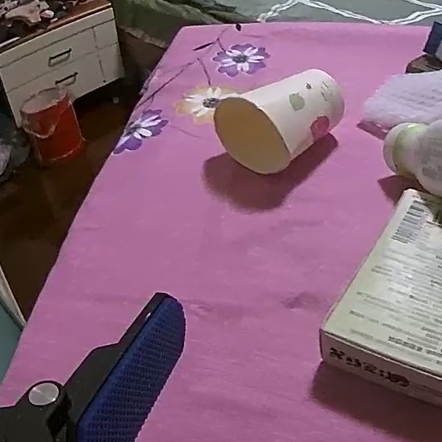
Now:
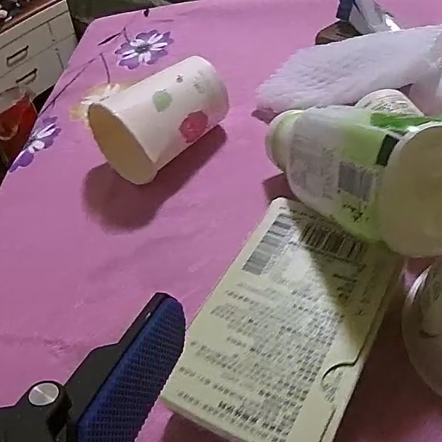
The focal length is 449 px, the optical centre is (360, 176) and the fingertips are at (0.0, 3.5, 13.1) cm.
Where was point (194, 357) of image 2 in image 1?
[361, 303]
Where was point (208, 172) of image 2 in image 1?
[326, 170]
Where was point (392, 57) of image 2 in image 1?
out of view
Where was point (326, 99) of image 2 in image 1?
[430, 117]
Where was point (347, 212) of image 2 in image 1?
out of view
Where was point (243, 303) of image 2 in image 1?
[398, 263]
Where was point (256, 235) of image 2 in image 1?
[398, 215]
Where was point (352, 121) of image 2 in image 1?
out of view
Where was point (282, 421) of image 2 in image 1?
out of view
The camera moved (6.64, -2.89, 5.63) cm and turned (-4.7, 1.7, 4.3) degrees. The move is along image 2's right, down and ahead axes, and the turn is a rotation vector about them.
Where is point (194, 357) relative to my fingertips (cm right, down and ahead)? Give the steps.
In image 1: (361, 303)
Lens distortion: too large to triangulate
Estimated depth ≈ 16.4 cm
Right of the camera ≈ -6.8 cm
Down from the camera ≈ 7.4 cm
Offset = (right, down, depth) − fingertips = (-6.8, 7.4, 16.4) − (0.0, 3.5, 13.1) = (-6.8, 3.9, 3.3) cm
Is that point where the fingertips would close? no
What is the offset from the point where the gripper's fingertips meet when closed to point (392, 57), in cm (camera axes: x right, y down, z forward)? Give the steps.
In image 1: out of view, so can't triangulate
Estimated depth ≈ 31.0 cm
Right of the camera ≈ 2.3 cm
Down from the camera ≈ -8.4 cm
Offset = (right, down, depth) − fingertips = (2.3, -8.4, 31.0) − (0.0, 3.5, 13.1) = (2.3, -11.9, 17.9) cm
Is that point where the fingertips would close? no
